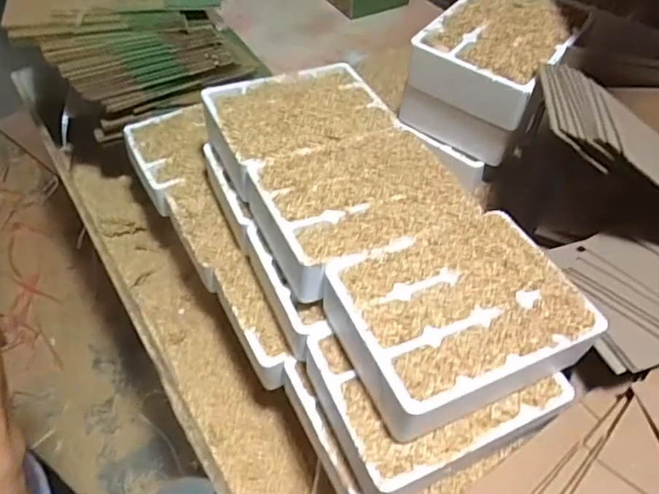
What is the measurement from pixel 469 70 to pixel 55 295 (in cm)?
143.0

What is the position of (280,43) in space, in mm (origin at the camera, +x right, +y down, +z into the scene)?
(-117, -485, 1236)

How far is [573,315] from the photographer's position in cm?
53.3

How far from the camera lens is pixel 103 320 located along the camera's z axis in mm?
1573

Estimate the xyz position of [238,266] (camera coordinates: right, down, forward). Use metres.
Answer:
(-0.127, 0.027, 0.728)

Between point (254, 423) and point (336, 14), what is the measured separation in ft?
3.515

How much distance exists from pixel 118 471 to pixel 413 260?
1129 millimetres

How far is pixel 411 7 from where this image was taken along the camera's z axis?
138.4cm

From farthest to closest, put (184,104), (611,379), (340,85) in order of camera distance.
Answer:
(184,104)
(340,85)
(611,379)

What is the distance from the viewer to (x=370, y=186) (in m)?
0.640

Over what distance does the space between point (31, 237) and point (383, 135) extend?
1.456 metres

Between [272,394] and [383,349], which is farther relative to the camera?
[272,394]

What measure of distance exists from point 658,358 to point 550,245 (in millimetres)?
188

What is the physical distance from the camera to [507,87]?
675mm

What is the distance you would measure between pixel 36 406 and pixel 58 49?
100.9 cm

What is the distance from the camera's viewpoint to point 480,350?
1.645 feet

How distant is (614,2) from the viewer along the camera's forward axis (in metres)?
0.846

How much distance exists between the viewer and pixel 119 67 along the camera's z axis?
2.858 ft

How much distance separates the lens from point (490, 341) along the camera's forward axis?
508 millimetres

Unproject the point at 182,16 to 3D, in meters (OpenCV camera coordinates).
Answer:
(-0.245, -0.385, 0.868)

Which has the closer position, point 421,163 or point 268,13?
point 421,163

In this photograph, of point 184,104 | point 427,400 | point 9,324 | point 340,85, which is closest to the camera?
point 427,400

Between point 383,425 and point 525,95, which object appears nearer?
point 383,425
